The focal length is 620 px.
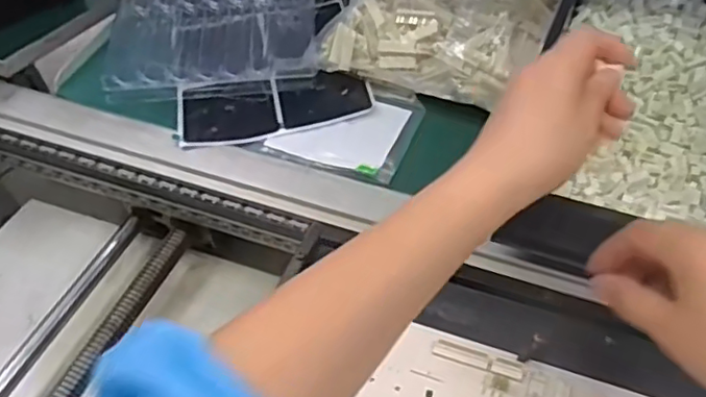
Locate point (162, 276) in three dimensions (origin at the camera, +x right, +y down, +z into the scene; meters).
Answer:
(-0.155, 0.064, 0.553)

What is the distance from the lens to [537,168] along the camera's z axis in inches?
11.90

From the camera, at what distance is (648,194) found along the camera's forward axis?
0.407 metres

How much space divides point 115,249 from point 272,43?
0.225 m

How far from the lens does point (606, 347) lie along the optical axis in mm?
391

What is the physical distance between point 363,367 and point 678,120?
301 mm

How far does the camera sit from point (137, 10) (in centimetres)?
58.0

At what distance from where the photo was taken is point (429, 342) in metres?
0.403

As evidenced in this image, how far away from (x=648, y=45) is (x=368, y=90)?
0.231 m

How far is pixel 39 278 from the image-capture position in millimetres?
614

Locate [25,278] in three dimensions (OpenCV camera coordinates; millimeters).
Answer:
(-289, 71, 612)

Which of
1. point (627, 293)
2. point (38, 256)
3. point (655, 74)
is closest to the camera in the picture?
point (627, 293)

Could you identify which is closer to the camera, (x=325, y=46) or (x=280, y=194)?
(x=280, y=194)

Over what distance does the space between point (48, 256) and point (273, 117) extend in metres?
0.257

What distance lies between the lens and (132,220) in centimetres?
58.3

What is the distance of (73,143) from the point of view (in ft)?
1.785

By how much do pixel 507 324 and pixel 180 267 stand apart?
1.029ft

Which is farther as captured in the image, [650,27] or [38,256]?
[38,256]

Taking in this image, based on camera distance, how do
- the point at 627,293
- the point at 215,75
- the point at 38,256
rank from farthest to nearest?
1. the point at 38,256
2. the point at 215,75
3. the point at 627,293

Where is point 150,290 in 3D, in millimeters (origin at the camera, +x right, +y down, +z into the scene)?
(-162, 75, 545)

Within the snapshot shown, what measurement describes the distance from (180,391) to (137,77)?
361 mm

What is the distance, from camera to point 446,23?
503mm
